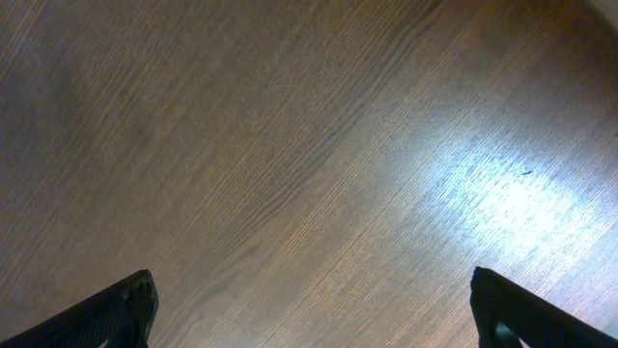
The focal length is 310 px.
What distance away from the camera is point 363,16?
272 millimetres

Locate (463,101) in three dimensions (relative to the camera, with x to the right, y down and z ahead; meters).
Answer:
(0.147, -0.066, 0.290)

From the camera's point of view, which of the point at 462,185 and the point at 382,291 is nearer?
the point at 462,185

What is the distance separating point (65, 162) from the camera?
0.289 meters

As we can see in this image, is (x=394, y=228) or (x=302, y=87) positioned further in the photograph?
(x=394, y=228)

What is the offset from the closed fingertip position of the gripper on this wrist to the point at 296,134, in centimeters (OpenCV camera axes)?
(-0.8, -7.0, 19.6)

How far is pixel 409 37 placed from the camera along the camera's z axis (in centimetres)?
27.7

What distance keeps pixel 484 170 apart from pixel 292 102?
0.197 m

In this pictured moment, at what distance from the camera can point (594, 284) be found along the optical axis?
0.333 m

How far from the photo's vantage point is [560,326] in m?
0.062

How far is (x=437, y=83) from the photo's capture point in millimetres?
286

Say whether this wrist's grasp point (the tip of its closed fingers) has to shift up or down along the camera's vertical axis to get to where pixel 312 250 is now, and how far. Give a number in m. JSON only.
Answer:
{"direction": "down", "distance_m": 0.044}

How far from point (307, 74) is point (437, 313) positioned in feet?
0.925

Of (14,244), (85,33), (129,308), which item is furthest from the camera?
(14,244)

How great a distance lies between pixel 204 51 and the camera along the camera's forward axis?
274 millimetres

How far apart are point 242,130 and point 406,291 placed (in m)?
0.234

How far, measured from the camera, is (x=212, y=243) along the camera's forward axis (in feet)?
1.017

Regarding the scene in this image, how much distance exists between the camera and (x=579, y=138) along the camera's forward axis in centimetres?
30.1

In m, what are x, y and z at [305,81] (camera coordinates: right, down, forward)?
(-0.001, -0.082, 0.282)

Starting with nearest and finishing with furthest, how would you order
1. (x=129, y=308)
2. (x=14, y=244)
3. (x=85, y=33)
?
(x=129, y=308) < (x=85, y=33) < (x=14, y=244)

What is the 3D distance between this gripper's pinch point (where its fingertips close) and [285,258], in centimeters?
22.8

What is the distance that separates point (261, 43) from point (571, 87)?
290 mm

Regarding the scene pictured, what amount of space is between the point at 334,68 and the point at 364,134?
66 millimetres

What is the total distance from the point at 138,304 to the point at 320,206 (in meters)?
0.228

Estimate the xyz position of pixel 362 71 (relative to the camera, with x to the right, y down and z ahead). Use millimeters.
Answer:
(51, -91, 282)

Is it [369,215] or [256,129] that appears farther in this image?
[369,215]

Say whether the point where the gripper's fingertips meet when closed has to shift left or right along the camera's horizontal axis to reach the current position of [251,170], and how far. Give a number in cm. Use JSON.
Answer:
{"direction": "left", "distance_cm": 5.1}
